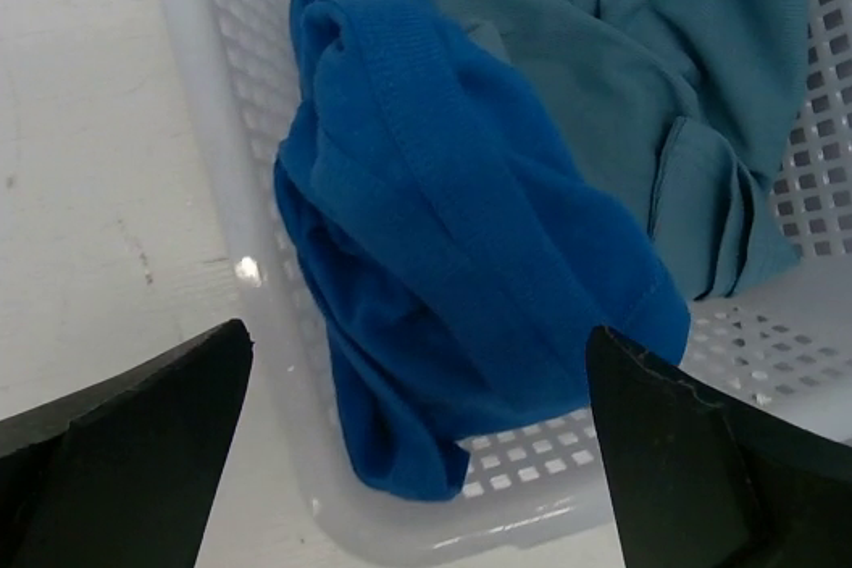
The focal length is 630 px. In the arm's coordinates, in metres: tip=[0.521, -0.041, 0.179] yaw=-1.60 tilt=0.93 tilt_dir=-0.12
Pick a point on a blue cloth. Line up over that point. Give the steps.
Blue cloth: at (462, 257)
Spot straight below the gripper: (402, 329)
Gap right in the picture: about 0.015 m
Gap up in the picture: about 0.021 m
Picture right, in the arm's axes = (cos(yaw), sin(yaw)) = (cos(-1.60), sin(-1.60)) = (-0.029, -1.000)
Picture up, in the arm's axes = (-sin(yaw), cos(yaw)) = (1.000, -0.029)
Move = gap right * picture right + gap up * picture up = 0.015 * (-0.029, -1.000) + 0.021 * (1.000, -0.029) = (0.021, -0.016) m
New position = tip + move = (0.521, -0.041) + (0.021, -0.016) = (0.542, -0.057) m
Distance to move = sqrt(0.021^2 + (-0.016)^2) = 0.026 m
Lined up to begin with (within 0.02 m)? 0.026 >= 0.02, so no
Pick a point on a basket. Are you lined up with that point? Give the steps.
Basket: at (841, 342)
Spot straight below the gripper: (402, 329)
Gap right in the picture: about 0.176 m
Gap up in the picture: about -0.007 m
Picture right, in the arm's axes = (cos(yaw), sin(yaw)) = (cos(-1.60), sin(-1.60)) = (-0.029, -1.000)
Picture up, in the arm's axes = (-sin(yaw), cos(yaw)) = (1.000, -0.029)
Move = gap right * picture right + gap up * picture up = 0.176 * (-0.029, -1.000) + (-0.007) * (1.000, -0.029) = (-0.012, -0.176) m
New position = tip + move = (0.521, -0.041) + (-0.012, -0.176) = (0.509, -0.217) m
Distance to move = sqrt((-0.012)^2 + (-0.176)^2) = 0.176 m
Lined up (within 0.02 m)? 0.176 >= 0.02, so no
